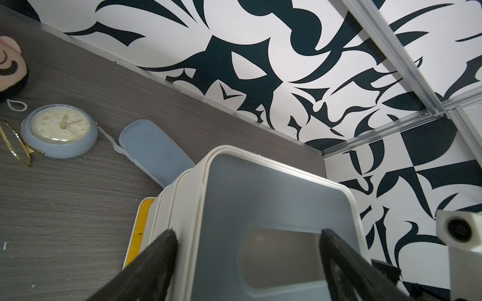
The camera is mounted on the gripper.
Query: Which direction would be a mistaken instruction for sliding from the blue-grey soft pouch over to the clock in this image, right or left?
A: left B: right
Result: B
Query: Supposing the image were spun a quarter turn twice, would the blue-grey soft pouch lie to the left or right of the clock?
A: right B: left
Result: B
